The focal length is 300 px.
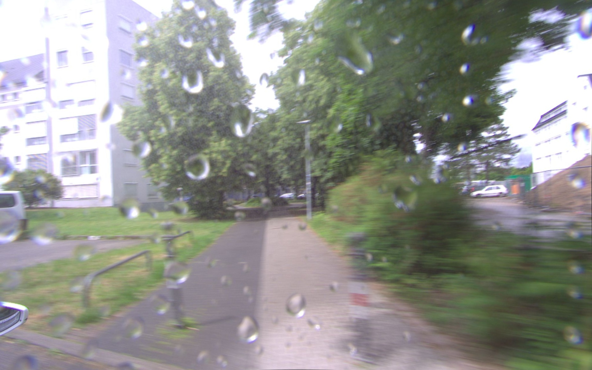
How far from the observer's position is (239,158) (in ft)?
54.3

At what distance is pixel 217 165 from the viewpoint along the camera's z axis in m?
15.4

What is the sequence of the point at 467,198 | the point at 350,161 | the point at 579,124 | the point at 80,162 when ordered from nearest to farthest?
1. the point at 467,198
2. the point at 350,161
3. the point at 80,162
4. the point at 579,124

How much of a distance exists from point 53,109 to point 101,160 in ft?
24.9

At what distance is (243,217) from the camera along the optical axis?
1827 centimetres

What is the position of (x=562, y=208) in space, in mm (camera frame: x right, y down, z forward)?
(13271, 837, 15074)

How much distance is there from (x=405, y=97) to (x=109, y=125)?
30879mm

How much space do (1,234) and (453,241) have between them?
15.9 metres

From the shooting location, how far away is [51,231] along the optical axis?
39.5ft

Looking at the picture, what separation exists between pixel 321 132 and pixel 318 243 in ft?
25.6

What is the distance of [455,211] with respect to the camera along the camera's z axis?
14.6 feet

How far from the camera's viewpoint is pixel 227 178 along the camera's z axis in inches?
634

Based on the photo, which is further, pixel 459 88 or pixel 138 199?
pixel 138 199

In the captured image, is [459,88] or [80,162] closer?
[459,88]

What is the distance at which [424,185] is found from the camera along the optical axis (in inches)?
204

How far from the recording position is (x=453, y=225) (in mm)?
4437

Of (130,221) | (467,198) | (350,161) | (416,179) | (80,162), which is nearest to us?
(467,198)

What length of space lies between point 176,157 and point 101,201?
691 inches

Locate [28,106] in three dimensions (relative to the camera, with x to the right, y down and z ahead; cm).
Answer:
(-2680, -812, 3031)

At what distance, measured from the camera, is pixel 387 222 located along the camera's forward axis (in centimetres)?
464

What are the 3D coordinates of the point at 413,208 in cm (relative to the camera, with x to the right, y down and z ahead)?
(155, 23, 403)

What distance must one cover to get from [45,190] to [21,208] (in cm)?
1524
